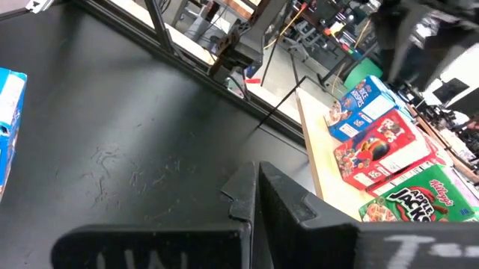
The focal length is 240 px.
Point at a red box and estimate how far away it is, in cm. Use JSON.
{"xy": [390, 146], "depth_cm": 35.8}
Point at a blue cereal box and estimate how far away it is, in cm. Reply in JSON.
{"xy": [12, 78], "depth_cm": 20.7}
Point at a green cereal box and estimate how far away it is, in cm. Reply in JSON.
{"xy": [432, 197], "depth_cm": 27.8}
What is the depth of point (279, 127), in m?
0.698
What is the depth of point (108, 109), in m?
0.402
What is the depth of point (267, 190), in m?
0.084
